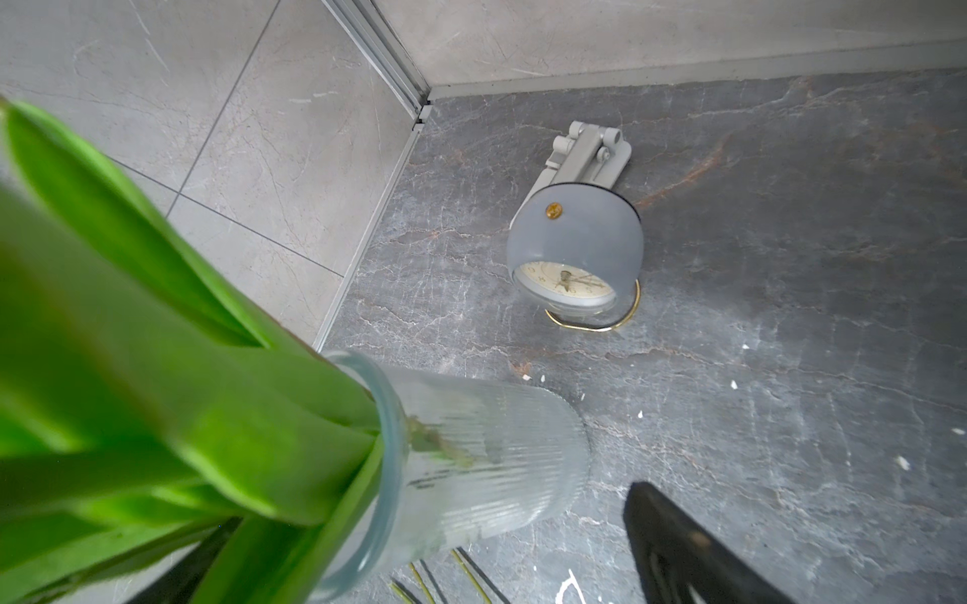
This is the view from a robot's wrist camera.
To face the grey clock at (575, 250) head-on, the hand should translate 0.06 metres right and 0.03 metres up.
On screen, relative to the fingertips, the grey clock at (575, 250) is higher.
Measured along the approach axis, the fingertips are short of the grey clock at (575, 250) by 0.12 metres.
